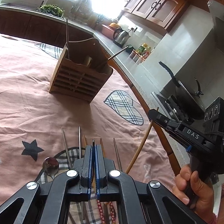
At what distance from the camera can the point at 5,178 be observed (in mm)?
140

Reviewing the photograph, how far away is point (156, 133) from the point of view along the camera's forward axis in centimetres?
56.7

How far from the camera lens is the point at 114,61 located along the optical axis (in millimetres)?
939

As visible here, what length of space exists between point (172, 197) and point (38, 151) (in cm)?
24.0

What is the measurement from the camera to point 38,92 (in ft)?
1.03

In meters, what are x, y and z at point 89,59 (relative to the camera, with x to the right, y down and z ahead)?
(-0.055, -0.140, 0.320)

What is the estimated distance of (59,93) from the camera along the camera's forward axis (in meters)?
0.36

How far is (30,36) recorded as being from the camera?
993 mm

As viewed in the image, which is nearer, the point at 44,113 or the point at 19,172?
the point at 19,172

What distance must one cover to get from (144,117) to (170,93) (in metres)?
0.55

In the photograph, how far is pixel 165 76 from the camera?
954 millimetres

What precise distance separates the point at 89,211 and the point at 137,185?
0.653 ft

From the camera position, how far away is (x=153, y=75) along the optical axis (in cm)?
103.9

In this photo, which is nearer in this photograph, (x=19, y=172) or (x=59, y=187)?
(x=59, y=187)

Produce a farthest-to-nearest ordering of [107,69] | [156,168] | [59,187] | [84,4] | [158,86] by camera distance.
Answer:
[84,4] → [158,86] → [156,168] → [107,69] → [59,187]

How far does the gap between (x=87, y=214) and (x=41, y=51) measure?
61.2cm

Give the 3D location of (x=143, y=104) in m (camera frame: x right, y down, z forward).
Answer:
(0.171, -0.041, 0.701)
